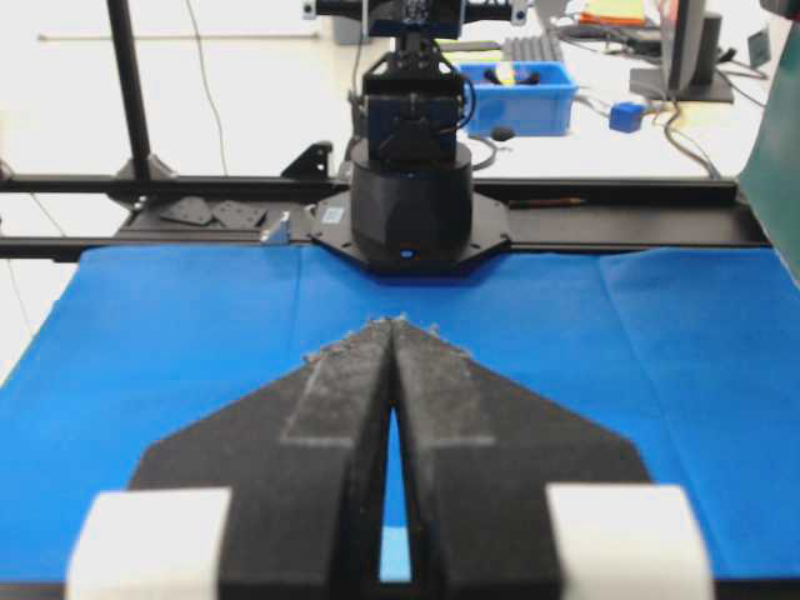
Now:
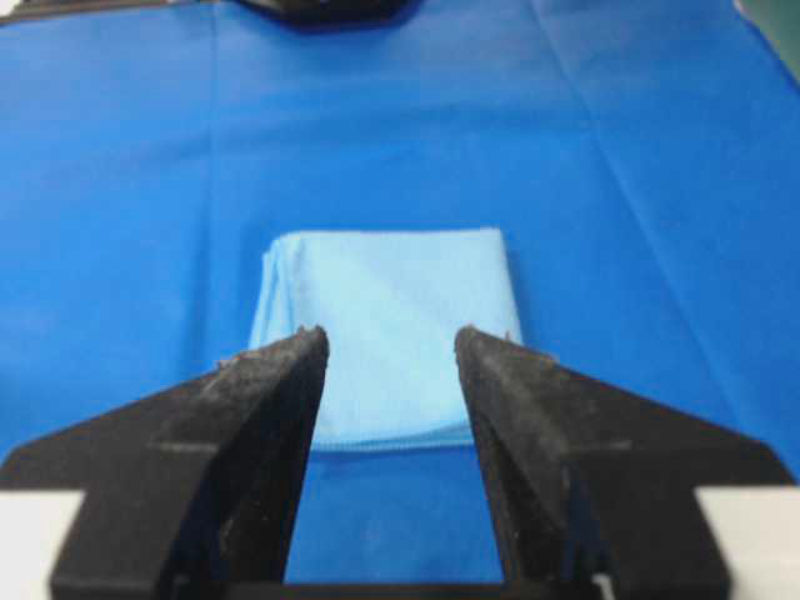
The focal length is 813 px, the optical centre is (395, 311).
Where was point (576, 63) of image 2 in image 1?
[647, 341]
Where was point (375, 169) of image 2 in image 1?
hidden
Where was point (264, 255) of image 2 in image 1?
hidden
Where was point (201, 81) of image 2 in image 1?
[283, 322]
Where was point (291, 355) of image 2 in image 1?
on the gripper
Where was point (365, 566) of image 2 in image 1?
out of view
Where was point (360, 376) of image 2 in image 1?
out of view
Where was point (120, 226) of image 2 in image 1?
hidden
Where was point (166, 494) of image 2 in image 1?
on the gripper
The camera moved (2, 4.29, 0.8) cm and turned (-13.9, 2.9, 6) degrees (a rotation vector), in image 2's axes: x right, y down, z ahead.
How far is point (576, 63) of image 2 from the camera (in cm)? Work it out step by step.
In image 1: (647, 341)
Lens distortion: small
Corrected for the turn = (647, 341) rotated by (13.9, -2.9, -6) degrees = (599, 118)
Shift in y = 118 - 63 = 55 px
Pixels from centre = 118 - 311 = -193 px
Depth = (focal length * move down - pixels from centre * move ahead) / shift = (813 * 4.29 - (-193) * 0.8) / 55 = (3487.77 - (-154.4)) / 55 = 3642.17 / 55 = 66.2 cm
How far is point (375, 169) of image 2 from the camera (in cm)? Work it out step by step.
In image 1: hidden, so can't triangulate
Depth by eye: about 57.8 cm
